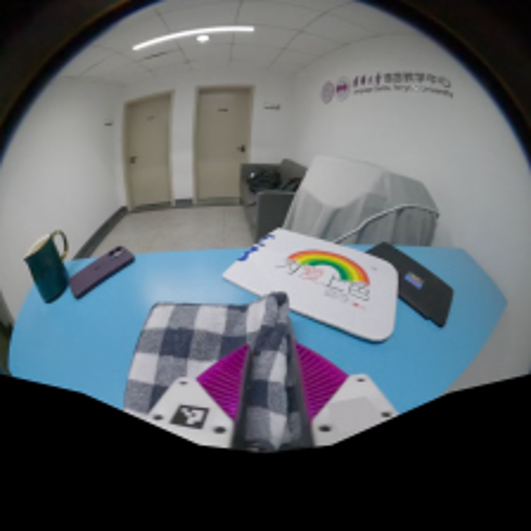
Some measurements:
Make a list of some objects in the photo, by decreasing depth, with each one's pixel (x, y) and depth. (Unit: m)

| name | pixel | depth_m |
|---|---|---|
| beige door | [224, 117] | 2.721 |
| black bag | [269, 178] | 2.436 |
| beige door | [148, 122] | 2.417 |
| gray sofa | [266, 212] | 1.635 |
| gray fabric cover | [397, 209] | 0.659 |
| purple smartphone | [117, 259] | 0.351 |
| black laptop | [418, 285] | 0.350 |
| white rainbow board | [349, 290] | 0.322 |

